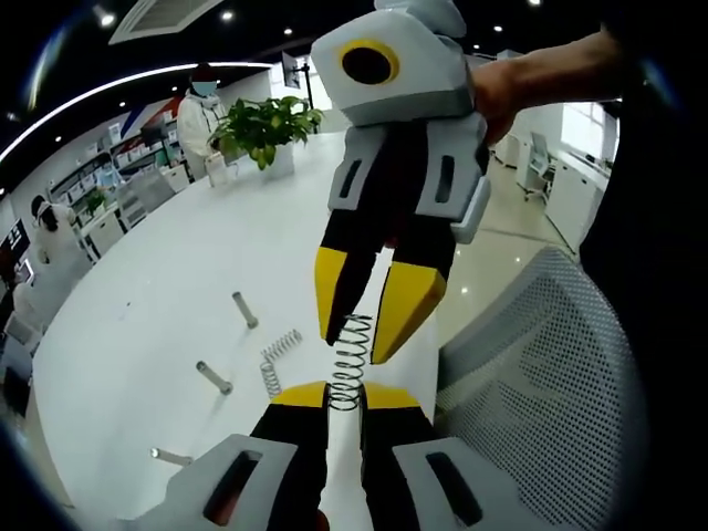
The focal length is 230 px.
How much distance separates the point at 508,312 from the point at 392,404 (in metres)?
0.149

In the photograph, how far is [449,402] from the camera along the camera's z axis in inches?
9.09

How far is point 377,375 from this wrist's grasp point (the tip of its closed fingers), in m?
0.128

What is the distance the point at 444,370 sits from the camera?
240mm

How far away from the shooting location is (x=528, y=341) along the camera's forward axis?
0.504ft

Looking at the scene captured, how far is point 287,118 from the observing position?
0.617m

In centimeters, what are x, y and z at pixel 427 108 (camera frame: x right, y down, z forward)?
(4.0, -8.5, 9.2)

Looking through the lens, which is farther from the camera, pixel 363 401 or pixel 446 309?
pixel 446 309

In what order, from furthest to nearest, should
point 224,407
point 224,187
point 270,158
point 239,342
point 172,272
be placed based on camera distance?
point 224,187
point 270,158
point 172,272
point 239,342
point 224,407

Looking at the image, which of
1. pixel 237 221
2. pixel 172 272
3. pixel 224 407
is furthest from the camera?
pixel 237 221

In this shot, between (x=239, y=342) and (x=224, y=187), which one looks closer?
(x=239, y=342)

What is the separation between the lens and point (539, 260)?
141 mm

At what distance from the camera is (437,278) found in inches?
3.56

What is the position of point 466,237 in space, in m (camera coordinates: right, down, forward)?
(0.051, -0.017, 0.091)

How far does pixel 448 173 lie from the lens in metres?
0.095

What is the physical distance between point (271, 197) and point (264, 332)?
0.481 metres

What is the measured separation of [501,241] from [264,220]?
6.513 feet

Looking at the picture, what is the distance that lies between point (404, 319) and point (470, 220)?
0.050 metres

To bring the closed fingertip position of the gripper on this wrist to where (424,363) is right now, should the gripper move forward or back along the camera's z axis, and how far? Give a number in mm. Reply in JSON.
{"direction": "forward", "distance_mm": 121}

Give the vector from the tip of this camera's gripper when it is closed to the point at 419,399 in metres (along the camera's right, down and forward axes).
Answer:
(0.069, 0.067, 0.090)

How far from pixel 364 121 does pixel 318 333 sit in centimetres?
23.4

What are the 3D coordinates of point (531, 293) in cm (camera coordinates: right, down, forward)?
(14.8, 1.4, 14.6)

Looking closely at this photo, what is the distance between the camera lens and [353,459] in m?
0.166

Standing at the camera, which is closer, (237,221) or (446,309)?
(237,221)

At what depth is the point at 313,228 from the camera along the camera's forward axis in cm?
46.8

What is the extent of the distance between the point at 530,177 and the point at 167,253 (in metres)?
3.673

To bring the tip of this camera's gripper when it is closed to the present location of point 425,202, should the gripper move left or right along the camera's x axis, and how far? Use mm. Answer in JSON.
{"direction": "right", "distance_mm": 31}
